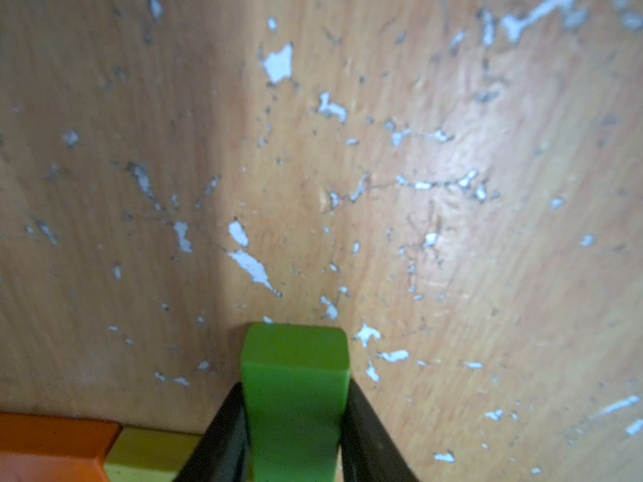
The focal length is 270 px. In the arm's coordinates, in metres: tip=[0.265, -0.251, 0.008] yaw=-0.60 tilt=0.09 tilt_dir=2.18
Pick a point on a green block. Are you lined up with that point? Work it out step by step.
Green block: at (295, 376)
Spot straight below the gripper: (291, 397)
Gap right in the picture ≈ 0.003 m
Gap up in the picture ≈ 0.026 m
Picture right, in the arm's axes = (cos(yaw), sin(yaw)) = (cos(-0.60), sin(-0.60)) = (0.825, -0.565)
Picture up, in the arm's axes = (-sin(yaw), cos(yaw)) = (0.565, 0.825)
Move = gap right × picture right + gap up × picture up = 0.003 × (0.825, -0.565) + 0.026 × (0.565, 0.825) = (0.017, 0.020) m
Goal = tip + move = (0.265, -0.251) + (0.017, 0.020) = (0.282, -0.231) m
Distance to move = √(0.017² + 0.020²) = 0.026 m
Lined up (within 0.02 m)? 0.026 ≥ 0.02, so no
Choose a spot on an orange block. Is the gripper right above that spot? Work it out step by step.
Orange block: at (9, 438)
Spot straight below the gripper: (291, 397)
Gap right in the picture ≈ -0.111 m
Gap up in the picture ≈ -0.022 m
Picture right, in the arm's axes = (cos(yaw), sin(yaw)) = (cos(-0.60), sin(-0.60)) = (0.825, -0.565)
Picture up, in the arm's axes = (-sin(yaw), cos(yaw)) = (0.565, 0.825)
Move = gap right × picture right + gap up × picture up = -0.111 × (0.825, -0.565) + (-0.022) × (0.565, 0.825) = (-0.104, 0.045) m
Goal = tip + move = (0.265, -0.251) + (-0.104, 0.045) = (0.161, -0.206) m
Distance to move = √((-0.104)² + 0.045²) = 0.113 m
Lined up (within 0.02 m)? 0.113 ≥ 0.02, so no
